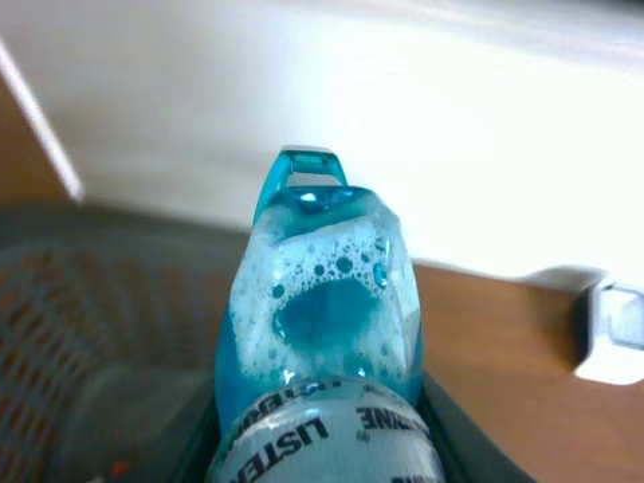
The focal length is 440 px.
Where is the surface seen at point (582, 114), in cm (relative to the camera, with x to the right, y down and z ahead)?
(26.9, -13.1, 44.4)

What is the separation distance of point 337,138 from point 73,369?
39.5 cm

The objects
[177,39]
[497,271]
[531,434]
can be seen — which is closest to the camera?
[177,39]

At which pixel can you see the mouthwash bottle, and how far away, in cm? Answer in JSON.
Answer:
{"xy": [329, 295], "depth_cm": 7.7}

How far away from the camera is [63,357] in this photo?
0.455 meters

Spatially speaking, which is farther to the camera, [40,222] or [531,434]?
[531,434]

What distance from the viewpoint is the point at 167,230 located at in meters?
0.332

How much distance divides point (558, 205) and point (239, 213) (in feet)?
1.456

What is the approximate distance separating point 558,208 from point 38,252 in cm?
58.0

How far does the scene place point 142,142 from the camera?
1.861 ft

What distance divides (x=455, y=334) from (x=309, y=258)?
1.943 feet

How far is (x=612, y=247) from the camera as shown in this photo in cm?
60.9

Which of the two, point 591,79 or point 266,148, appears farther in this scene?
point 266,148

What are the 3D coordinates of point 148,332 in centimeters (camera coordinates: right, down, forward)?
(-18.7, 9.8, 46.8)

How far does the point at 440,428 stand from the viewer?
0.073m

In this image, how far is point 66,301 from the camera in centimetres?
41.5

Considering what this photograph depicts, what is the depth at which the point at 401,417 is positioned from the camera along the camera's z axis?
6.8cm

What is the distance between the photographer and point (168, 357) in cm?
51.4
